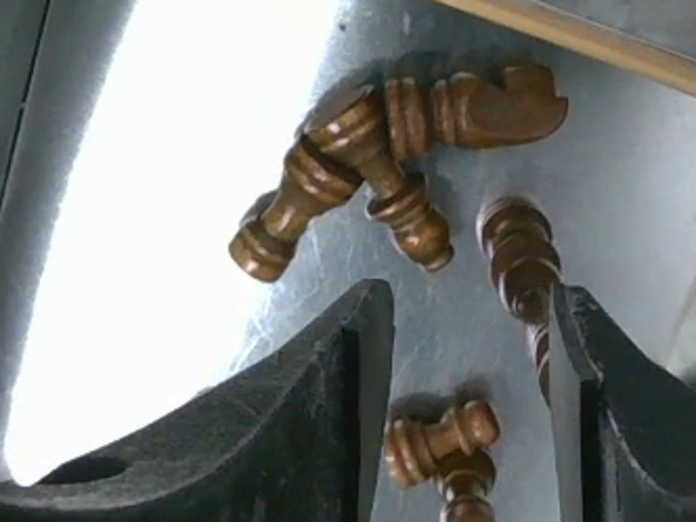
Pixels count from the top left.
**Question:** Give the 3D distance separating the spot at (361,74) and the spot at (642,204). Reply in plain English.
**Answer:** Somewhere around 72 mm.

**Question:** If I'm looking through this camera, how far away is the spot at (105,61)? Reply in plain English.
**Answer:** The camera is 202 mm from the spot at (105,61).

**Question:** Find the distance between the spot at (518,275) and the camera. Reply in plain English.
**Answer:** It's about 182 mm away.

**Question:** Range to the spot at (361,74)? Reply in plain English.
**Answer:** It's about 199 mm away.

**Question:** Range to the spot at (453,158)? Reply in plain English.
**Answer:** Somewhere near 205 mm.

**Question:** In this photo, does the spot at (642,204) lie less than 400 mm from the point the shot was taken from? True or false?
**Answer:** True.

